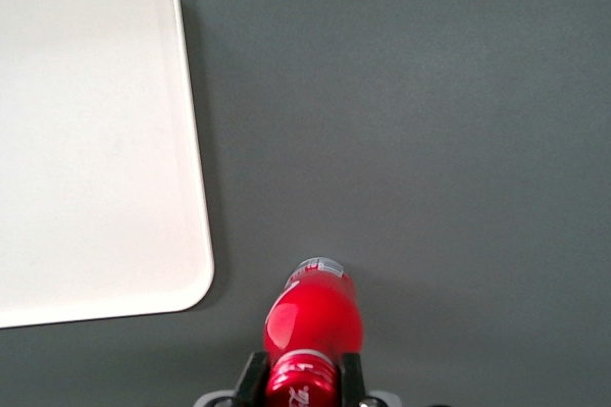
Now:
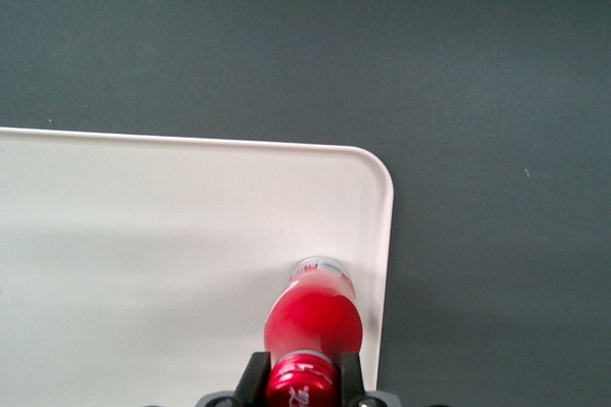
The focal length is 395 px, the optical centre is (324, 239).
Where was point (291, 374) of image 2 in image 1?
moved
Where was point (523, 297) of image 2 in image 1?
[355, 89]
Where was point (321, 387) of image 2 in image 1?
moved
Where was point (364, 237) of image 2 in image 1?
[169, 51]
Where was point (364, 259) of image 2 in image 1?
[173, 75]
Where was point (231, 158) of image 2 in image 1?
out of view
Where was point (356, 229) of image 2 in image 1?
[159, 44]
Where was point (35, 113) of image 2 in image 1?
out of view
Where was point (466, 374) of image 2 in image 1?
[313, 190]
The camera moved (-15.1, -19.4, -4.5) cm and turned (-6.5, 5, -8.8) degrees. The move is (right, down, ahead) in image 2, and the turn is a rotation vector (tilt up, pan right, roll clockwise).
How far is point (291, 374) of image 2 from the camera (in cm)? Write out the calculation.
In image 1: it moved, so can't triangulate
Depth ~ 13.5 cm
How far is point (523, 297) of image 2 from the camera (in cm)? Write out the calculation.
In image 1: (355, 89)
Lens distortion: small
Corrected for the turn = (355, 89) rotated by (6.5, -5, 8.8) degrees = (348, 41)
Parallax in y = 41 - 297 = -256 px
Pixels from centre = 41 - 239 = -198 px
Depth = (focal length * move down - pixels from centre * move ahead) / parallax = (395 * (-19.4) - (-198) * (-4.5)) / (-256) = (-7663 - 891) / (-256) = -8554 / (-256) = 33.4 cm
